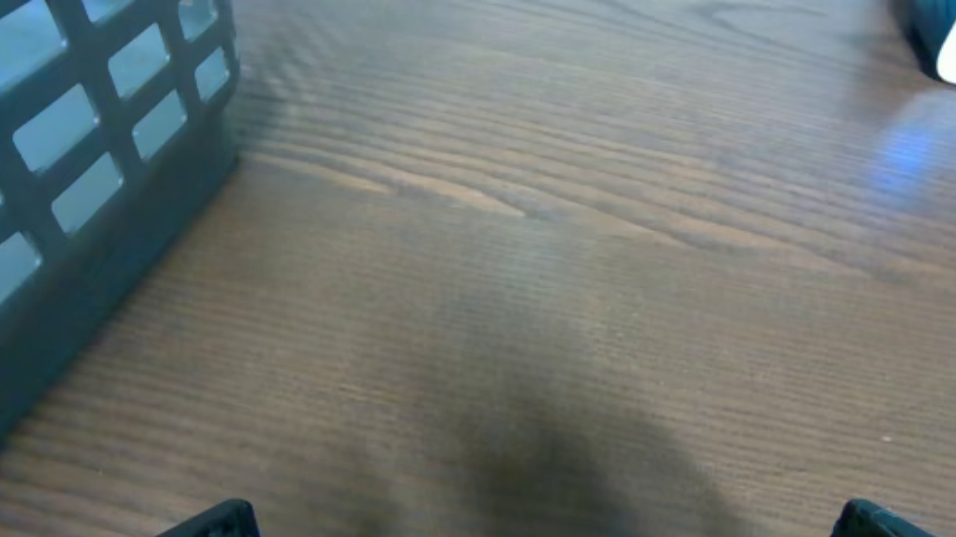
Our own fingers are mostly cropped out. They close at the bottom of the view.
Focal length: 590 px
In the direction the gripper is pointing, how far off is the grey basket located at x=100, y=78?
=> ~10.0 centimetres.
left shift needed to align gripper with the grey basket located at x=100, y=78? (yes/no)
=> Yes.
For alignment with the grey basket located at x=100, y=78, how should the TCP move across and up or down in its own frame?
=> 12.1 centimetres to the left and 6.3 centimetres up.
